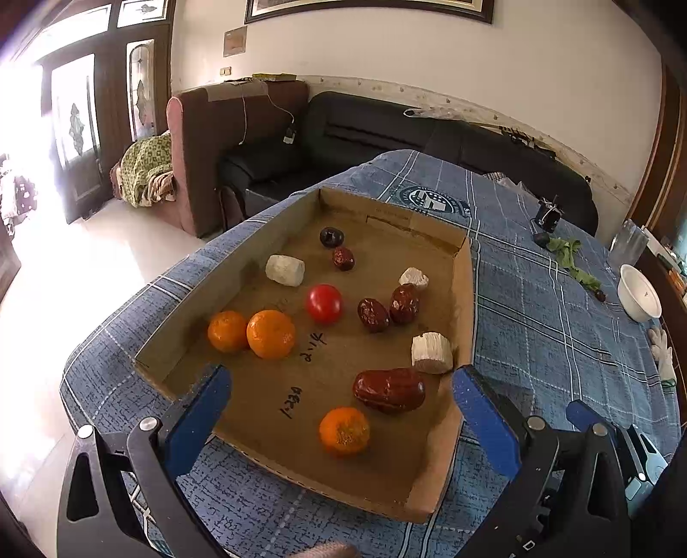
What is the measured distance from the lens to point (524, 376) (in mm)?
197

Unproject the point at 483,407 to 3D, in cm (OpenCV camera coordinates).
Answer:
(5.1, 4.3, 7.9)

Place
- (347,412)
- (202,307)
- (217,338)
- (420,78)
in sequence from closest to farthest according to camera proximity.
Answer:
1. (347,412)
2. (217,338)
3. (202,307)
4. (420,78)

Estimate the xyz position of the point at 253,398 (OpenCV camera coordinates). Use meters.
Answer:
(-0.060, 0.075, 0.162)

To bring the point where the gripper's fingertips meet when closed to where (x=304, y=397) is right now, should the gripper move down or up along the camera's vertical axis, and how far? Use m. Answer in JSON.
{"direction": "down", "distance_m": 0.039}

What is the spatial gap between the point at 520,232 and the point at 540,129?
1239 millimetres

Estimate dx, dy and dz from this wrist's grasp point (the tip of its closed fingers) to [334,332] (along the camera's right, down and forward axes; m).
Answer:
(-0.006, 0.000, 0.081)

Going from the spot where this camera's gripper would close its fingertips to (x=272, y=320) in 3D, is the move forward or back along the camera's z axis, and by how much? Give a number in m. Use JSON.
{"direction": "forward", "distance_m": 0.047}

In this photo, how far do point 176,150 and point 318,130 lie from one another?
83.5 cm

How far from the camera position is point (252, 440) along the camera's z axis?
0.466 ft

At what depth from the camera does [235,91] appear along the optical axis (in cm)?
103.2

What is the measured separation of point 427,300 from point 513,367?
11.1 centimetres

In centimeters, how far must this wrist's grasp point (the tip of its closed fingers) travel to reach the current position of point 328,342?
7.4

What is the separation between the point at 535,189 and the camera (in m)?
1.007

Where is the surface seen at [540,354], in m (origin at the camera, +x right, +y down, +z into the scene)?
(0.213, 0.070, 0.218)

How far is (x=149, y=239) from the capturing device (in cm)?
144.0

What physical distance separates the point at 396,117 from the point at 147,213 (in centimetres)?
195.3

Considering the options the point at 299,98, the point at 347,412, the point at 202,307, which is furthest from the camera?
the point at 299,98

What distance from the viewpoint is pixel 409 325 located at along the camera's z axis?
0.226m

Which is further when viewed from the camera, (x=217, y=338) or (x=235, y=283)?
(x=235, y=283)

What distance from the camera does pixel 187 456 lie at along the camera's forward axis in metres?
0.061

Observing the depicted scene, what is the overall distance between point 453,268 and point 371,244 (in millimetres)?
102

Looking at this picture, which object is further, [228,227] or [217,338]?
[228,227]

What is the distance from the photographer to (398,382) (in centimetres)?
16.0

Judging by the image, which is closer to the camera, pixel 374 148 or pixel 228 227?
pixel 374 148

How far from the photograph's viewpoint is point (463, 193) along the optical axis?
19.64 inches

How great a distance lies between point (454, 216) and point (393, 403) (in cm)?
32.8
